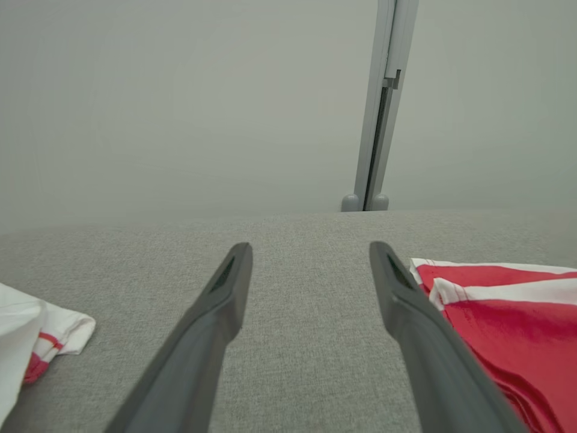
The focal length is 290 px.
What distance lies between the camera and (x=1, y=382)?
0.142 m

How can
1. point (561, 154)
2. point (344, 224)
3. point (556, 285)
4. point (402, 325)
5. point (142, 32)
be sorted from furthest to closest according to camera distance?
point (561, 154)
point (142, 32)
point (344, 224)
point (556, 285)
point (402, 325)

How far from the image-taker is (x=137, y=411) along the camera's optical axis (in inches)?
2.10

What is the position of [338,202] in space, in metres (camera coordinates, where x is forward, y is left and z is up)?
(0.696, -0.119, 0.033)

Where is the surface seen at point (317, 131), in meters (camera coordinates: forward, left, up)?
(0.610, -0.059, 0.174)

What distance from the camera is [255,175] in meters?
0.649

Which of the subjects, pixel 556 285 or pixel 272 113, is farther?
pixel 272 113

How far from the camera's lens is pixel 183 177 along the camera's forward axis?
64.2 centimetres

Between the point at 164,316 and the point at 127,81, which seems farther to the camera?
the point at 127,81

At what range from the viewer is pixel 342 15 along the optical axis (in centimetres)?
51.3

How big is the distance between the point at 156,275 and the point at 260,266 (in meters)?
0.084

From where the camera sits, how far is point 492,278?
21.7cm

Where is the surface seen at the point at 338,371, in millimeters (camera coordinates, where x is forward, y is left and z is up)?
(165, -29, -90)

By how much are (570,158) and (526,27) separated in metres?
0.356

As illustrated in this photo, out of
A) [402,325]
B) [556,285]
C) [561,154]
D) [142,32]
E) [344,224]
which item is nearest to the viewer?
[402,325]

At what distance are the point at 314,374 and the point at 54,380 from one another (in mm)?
146

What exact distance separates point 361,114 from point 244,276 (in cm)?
57.7

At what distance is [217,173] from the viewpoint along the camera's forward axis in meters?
0.642

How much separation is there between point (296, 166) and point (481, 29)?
440 millimetres

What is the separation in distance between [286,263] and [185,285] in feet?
0.272

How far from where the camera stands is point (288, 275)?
0.805 ft

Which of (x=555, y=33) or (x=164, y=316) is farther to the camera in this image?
(x=555, y=33)

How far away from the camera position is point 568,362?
0.511 feet
